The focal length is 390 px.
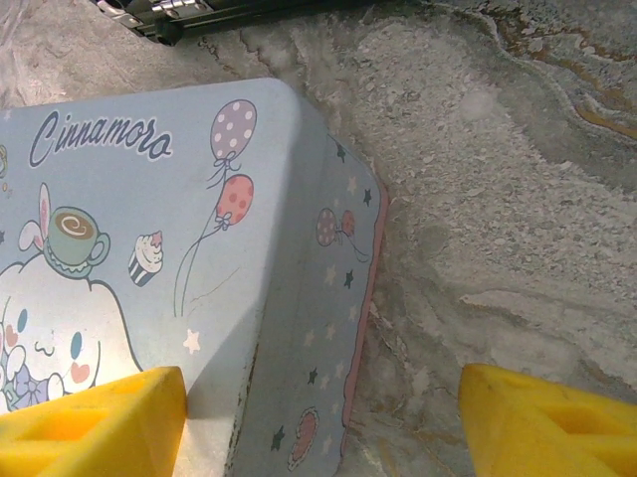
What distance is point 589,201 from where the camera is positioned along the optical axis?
12.5 centimetres

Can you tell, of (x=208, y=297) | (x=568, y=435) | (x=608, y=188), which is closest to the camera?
(x=568, y=435)

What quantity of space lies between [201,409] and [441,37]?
163 millimetres

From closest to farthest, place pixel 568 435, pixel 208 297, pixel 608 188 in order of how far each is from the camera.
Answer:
pixel 568 435 → pixel 208 297 → pixel 608 188

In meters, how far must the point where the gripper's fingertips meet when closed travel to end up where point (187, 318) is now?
0.038

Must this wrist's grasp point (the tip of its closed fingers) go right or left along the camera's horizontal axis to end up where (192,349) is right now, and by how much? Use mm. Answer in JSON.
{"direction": "left", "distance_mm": 33}

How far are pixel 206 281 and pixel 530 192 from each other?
0.111m

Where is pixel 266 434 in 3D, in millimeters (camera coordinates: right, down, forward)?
(-13, 49, 97)

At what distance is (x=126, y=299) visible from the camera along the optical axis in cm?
11.1

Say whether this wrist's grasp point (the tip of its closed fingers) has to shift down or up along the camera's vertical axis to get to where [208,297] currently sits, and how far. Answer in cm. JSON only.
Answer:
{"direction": "up", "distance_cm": 2.1}

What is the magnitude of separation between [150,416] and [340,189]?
0.250ft

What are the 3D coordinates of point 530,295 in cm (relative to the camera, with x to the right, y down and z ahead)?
(7.0, 1.9, 12.8)

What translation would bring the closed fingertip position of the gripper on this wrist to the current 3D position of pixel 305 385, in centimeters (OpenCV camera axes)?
(-0.5, 0.7, 1.9)

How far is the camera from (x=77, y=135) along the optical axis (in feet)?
0.456

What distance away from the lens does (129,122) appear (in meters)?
0.124

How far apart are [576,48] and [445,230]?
7.8cm

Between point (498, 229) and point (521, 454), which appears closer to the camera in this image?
point (521, 454)

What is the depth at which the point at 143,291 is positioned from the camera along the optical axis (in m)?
0.108

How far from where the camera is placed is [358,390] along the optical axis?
0.150 m

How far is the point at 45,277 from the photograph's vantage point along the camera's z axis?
134 mm

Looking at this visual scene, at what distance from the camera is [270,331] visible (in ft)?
0.303

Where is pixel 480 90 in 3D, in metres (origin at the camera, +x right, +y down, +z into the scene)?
(0.062, -0.057, 0.149)

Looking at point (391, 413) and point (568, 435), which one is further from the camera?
point (391, 413)

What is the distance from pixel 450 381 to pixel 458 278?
36 mm

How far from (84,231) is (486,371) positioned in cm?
12.6

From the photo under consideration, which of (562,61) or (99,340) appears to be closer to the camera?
(99,340)

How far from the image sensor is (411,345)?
144mm
